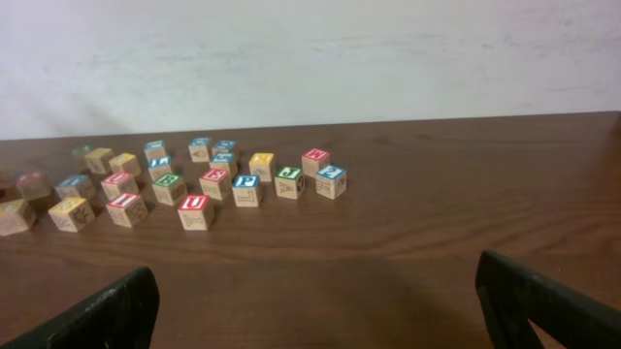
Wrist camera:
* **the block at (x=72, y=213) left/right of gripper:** left
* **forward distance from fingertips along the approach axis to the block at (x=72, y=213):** 9.7 inches
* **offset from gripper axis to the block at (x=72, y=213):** left: 11.2 inches; down: 5.1 inches
